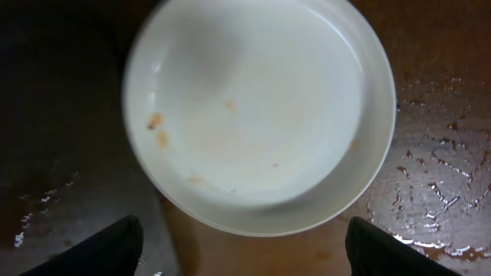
Input: From the end effector's own viewpoint, up or down to point at the top plate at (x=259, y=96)? Return JSON.
Output: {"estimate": "up"}
Input: how far do I still have to push forward to be even with the top plate
(Unit: metres) Return JSON.
Output: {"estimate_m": 0.111}
